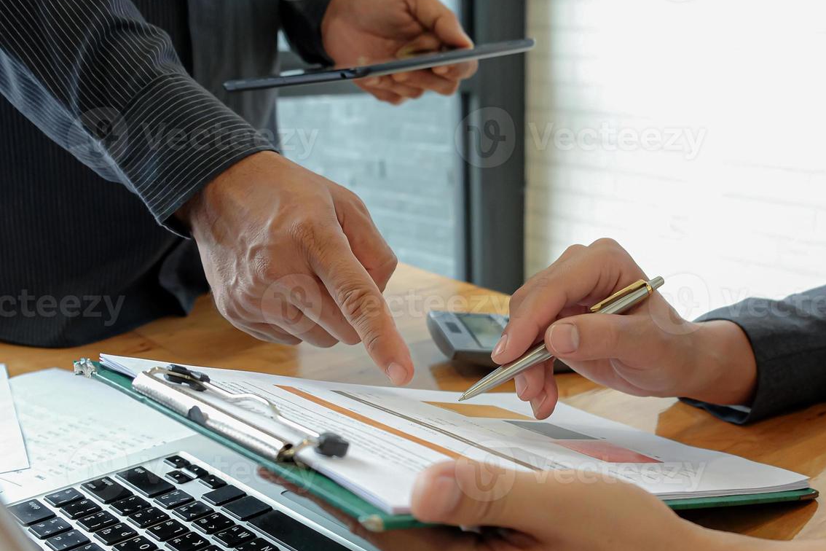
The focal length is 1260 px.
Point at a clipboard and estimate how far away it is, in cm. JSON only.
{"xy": [295, 437], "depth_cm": 55.9}
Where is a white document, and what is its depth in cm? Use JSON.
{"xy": [486, 439], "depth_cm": 64.3}
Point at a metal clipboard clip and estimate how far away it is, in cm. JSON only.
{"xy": [235, 415], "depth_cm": 57.9}
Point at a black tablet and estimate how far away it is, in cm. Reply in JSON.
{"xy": [384, 68], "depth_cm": 89.3}
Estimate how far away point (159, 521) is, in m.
0.633
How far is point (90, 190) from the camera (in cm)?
90.7
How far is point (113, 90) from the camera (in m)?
0.761
